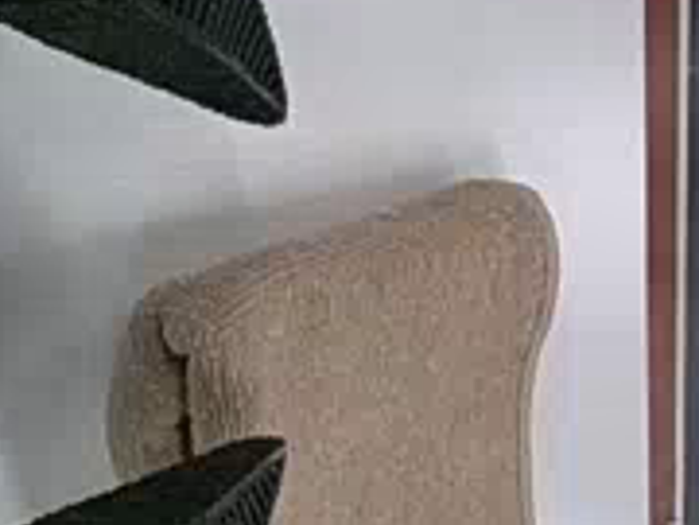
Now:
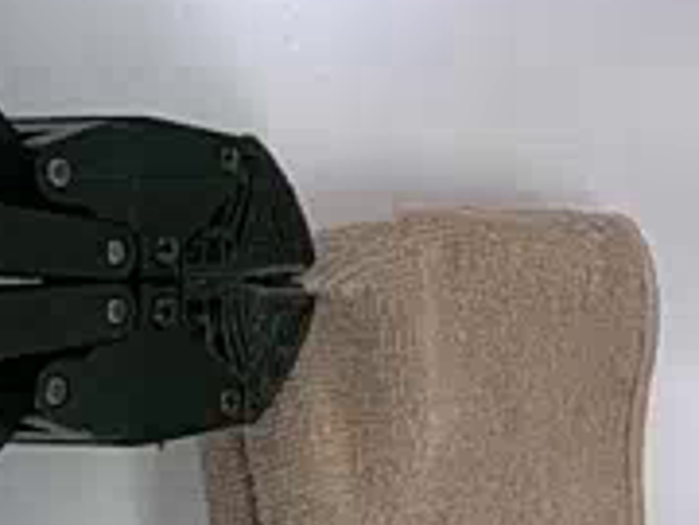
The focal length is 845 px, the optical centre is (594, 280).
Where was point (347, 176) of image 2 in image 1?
out of view
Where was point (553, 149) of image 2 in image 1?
out of view
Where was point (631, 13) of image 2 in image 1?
out of view
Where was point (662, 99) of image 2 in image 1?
out of view
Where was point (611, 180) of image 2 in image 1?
out of view
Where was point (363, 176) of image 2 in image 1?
out of view
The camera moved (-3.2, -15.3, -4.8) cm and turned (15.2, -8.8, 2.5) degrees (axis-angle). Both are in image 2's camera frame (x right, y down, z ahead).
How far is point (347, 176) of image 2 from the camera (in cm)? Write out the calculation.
In image 1: out of view, so can't triangulate
Estimated depth ≈ 26.1 cm
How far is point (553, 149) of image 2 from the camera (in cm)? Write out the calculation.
In image 1: out of view, so can't triangulate
Estimated depth ≈ 34.8 cm
